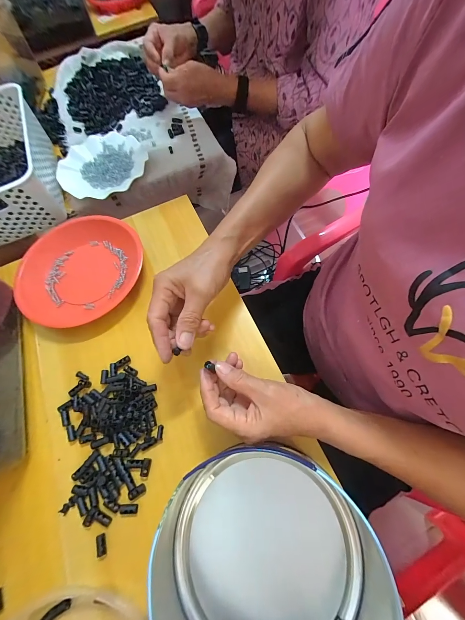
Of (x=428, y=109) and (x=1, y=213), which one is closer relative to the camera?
(x=428, y=109)

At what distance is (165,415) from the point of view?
0.319 meters

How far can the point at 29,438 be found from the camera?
1.049ft

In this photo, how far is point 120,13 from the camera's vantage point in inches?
35.30

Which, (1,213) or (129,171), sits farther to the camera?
(129,171)

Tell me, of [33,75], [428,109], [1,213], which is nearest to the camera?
[428,109]

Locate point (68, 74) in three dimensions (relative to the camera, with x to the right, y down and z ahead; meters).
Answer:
(-0.427, -0.612, 0.662)

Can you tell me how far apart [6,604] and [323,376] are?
46.3 centimetres

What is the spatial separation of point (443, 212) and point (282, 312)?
344 millimetres

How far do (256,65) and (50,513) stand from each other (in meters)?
0.859

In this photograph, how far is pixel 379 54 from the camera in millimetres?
206

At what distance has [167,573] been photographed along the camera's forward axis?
243 millimetres

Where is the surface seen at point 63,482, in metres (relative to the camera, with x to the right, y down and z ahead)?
(-0.198, 0.202, 0.298)

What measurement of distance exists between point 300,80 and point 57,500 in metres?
0.784

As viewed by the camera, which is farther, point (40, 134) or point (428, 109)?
point (40, 134)

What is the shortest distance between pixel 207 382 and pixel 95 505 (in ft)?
0.624

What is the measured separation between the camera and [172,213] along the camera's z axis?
0.454 meters

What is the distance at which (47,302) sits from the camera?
390 millimetres

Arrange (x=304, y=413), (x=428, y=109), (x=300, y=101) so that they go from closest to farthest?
(x=428, y=109), (x=304, y=413), (x=300, y=101)

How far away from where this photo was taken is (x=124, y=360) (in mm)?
349

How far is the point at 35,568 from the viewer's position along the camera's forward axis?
267 millimetres

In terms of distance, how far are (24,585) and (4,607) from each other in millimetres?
23

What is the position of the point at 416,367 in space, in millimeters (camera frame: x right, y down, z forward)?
(150, 47, 208)
